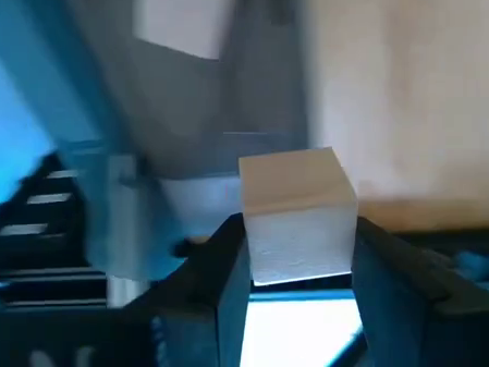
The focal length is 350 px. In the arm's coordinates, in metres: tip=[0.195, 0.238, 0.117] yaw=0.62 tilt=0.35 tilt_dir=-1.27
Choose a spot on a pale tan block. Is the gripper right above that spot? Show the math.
Pale tan block: pixel (294, 217)
Spot straight below the gripper: (303, 227)
Gap right in the picture ~ -0.003 m
Gap up in the picture ~ 0.015 m
Picture right, in the arm's axes = (cos(yaw), sin(yaw)) = (cos(0.62), sin(0.62)) = (0.814, 0.581)
Picture up, in the arm's axes = (-sin(yaw), cos(yaw)) = (-0.581, 0.814)
Move = gap right * picture right + gap up * picture up = -0.003 * (0.814, 0.581) + 0.015 * (-0.581, 0.814) = (-0.011, 0.010) m
Target = tip + move = (0.195, 0.238) + (-0.011, 0.010) = (0.184, 0.248) m
Length of the move = sqrt((-0.011)**2 + 0.010**2) = 0.015 m
Lined up (within 0.02 m)? 0.015 < 0.02, so yes
